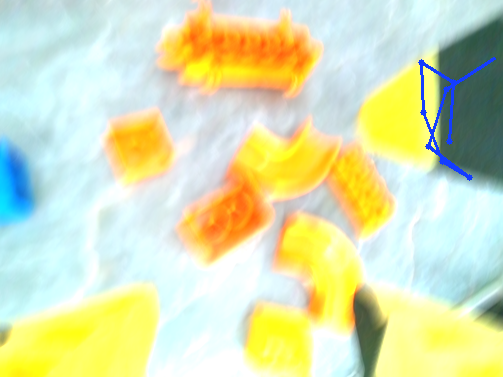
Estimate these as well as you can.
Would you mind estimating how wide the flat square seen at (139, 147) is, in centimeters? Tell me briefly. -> Just about 3.2 cm.
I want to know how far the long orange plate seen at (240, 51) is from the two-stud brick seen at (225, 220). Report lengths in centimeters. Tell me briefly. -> roughly 12.3 cm
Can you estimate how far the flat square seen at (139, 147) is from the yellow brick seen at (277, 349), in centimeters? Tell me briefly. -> Looks like 14.6 cm.
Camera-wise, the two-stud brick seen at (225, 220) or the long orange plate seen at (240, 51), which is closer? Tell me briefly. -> The nearer one is the two-stud brick.
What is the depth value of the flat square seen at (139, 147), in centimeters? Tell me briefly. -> Approximately 19.3 cm.
